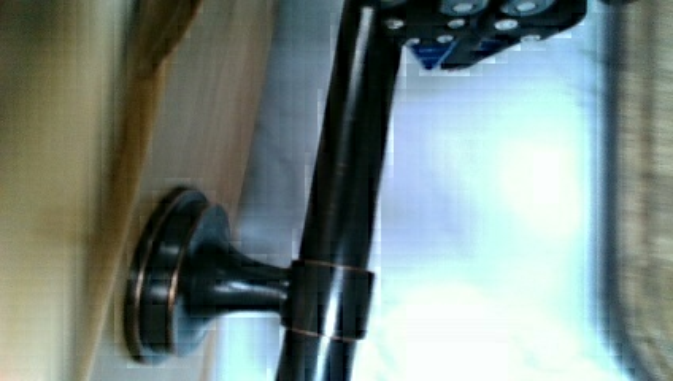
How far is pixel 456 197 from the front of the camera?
0.230m

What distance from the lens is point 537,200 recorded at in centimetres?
22.8

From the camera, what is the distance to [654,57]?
228mm

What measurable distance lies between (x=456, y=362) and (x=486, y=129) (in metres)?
0.109

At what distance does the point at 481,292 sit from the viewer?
22.0cm

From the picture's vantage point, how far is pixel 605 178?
22.9cm

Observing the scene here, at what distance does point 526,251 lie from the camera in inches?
8.80

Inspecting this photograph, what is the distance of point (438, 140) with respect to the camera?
0.775 ft

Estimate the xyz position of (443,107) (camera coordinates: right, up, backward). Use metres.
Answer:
(0.049, 0.038, -0.240)

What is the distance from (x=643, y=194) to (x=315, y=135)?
0.488 ft

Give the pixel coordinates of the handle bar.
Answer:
(342, 199)

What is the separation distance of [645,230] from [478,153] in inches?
3.04

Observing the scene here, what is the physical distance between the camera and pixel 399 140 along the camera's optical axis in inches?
9.32

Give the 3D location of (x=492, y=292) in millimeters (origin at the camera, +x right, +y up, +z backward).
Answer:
(67, -48, -220)

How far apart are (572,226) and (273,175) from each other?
0.459ft
